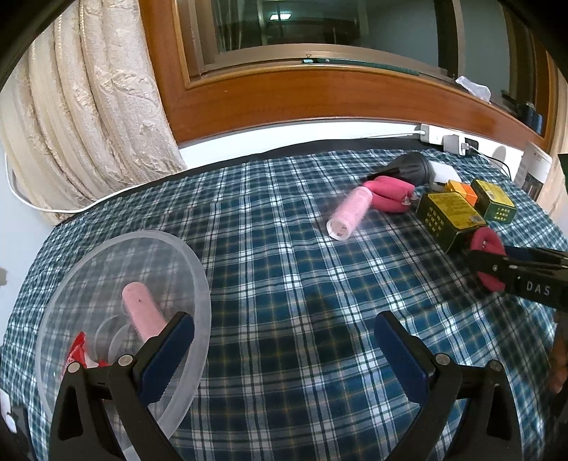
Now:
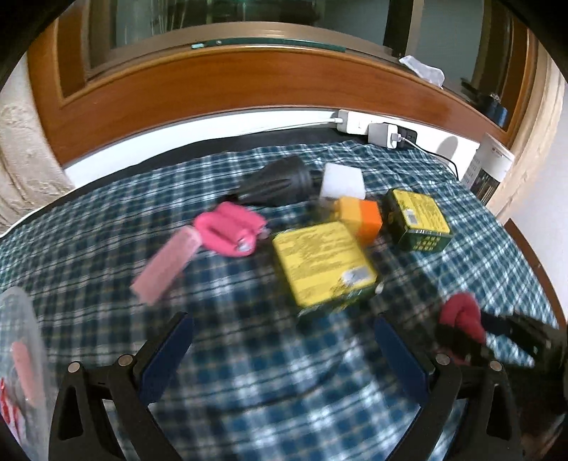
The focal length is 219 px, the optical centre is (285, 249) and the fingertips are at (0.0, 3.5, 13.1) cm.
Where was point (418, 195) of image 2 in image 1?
[491, 184]
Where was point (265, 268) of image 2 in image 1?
[416, 221]
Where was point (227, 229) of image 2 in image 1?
[390, 192]
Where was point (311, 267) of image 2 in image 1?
[453, 211]
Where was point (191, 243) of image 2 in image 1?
[368, 198]
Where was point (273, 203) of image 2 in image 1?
[411, 181]
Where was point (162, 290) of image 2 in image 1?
[355, 227]
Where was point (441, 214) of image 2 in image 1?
[507, 196]
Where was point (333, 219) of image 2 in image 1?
[452, 191]
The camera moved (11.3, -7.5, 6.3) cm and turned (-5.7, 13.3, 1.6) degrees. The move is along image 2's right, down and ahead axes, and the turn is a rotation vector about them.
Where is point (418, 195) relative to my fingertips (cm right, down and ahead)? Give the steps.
Match in image 1: (491, 184)
Lens distortion: too large to triangulate
Estimated depth ≈ 21.6 cm
Right of the camera ≈ 15.5 cm
Down from the camera ≈ -6.2 cm
From the fingertips = (right, down, depth) − fingertips = (15.5, -6.2, 21.6) − (0.0, 3.5, 13.1) = (15.5, -9.7, 8.5) cm
Between the fingers? no
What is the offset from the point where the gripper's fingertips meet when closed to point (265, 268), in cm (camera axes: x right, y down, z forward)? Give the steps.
Match in image 1: (416, 221)
Lens distortion: too large to triangulate
Estimated depth ≈ 18.3 cm
Right of the camera = (x − centre x) × depth / focal length = (265 − 285) × 18.3 / 219 = -1.7 cm
Down from the camera = (y − centre y) × depth / focal length = (268 − 249) × 18.3 / 219 = 1.6 cm
From the fingertips = (right, down, depth) − fingertips = (-1.7, 1.6, 18.3) − (0.0, 3.5, 13.1) = (-1.7, -1.9, 5.2) cm
Between the fingers? no
